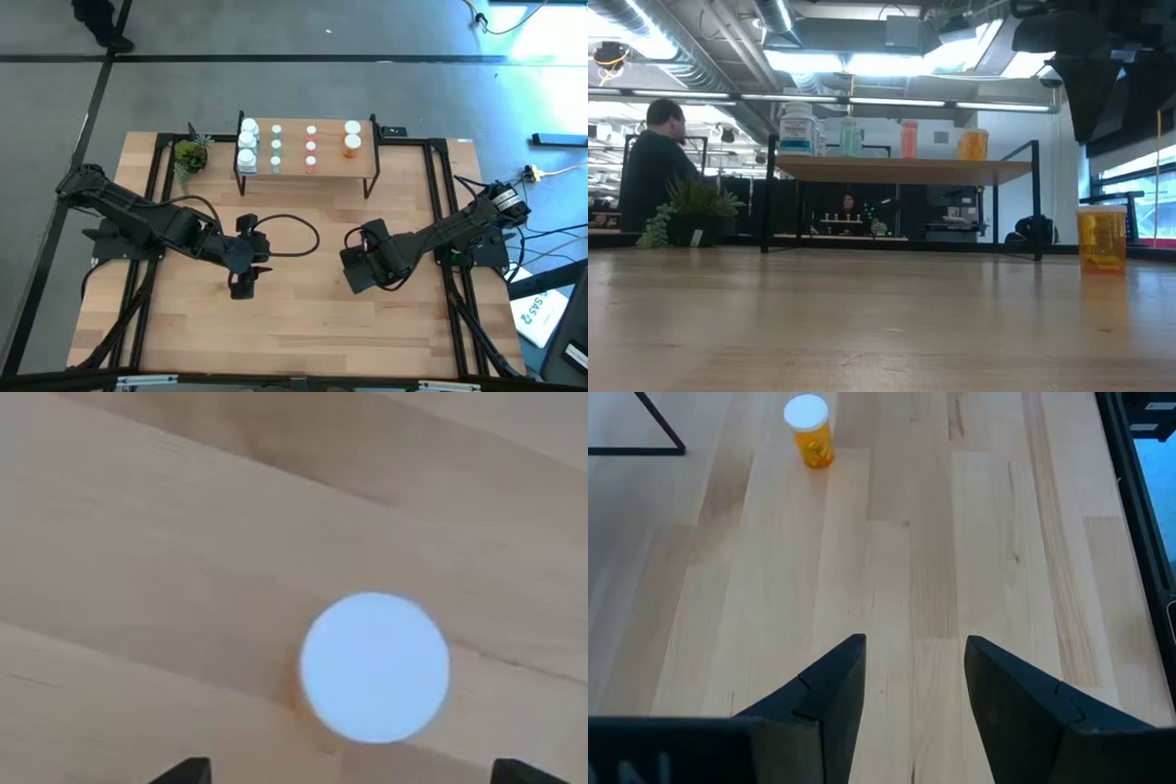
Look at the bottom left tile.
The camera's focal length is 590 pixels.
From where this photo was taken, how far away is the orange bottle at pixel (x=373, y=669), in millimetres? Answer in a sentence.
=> The distance between the lens and the orange bottle at pixel (x=373, y=669) is 173 mm.
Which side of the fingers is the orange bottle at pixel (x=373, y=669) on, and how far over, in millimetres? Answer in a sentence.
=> The sideways correction needed to align the end effector with the orange bottle at pixel (x=373, y=669) is 10 mm to the right.
